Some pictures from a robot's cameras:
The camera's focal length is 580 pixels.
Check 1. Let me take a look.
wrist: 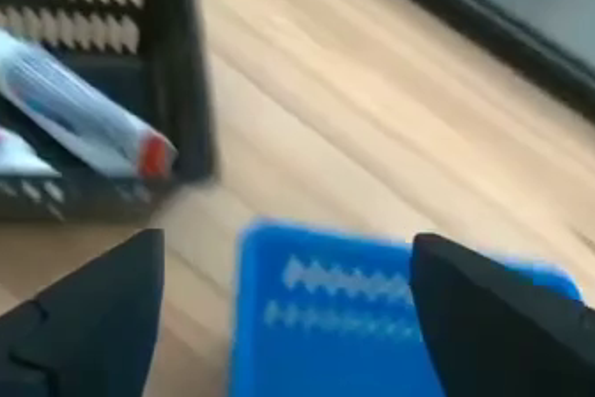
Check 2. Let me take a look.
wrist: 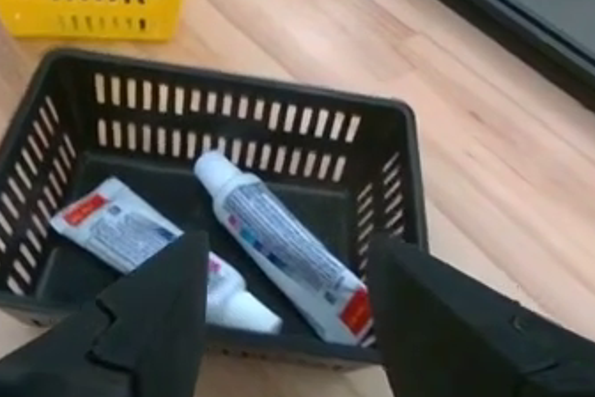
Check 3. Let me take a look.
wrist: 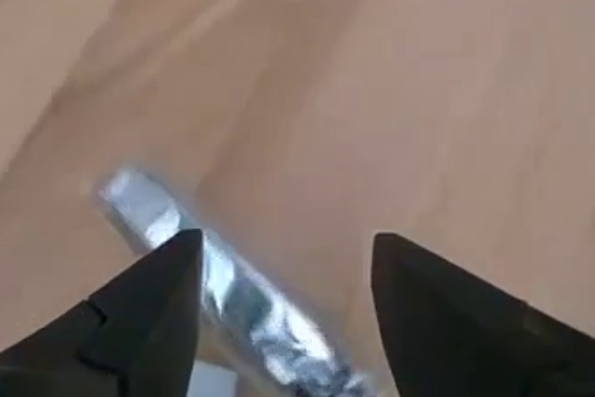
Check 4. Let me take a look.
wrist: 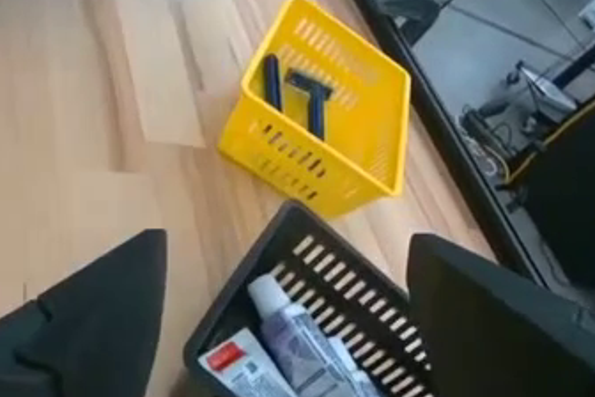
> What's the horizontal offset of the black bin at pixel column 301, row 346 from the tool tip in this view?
right by 0.016 m
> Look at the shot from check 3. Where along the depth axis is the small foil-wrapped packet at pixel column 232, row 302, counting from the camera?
approx. 0.127 m
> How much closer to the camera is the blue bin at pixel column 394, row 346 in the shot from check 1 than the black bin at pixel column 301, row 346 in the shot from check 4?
0.061 m
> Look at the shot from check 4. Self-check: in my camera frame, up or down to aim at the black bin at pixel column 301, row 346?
down
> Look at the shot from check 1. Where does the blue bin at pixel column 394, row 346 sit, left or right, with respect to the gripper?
right
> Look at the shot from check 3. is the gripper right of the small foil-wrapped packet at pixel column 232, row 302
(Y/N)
Y
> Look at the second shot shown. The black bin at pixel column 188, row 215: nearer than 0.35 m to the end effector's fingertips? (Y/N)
Y
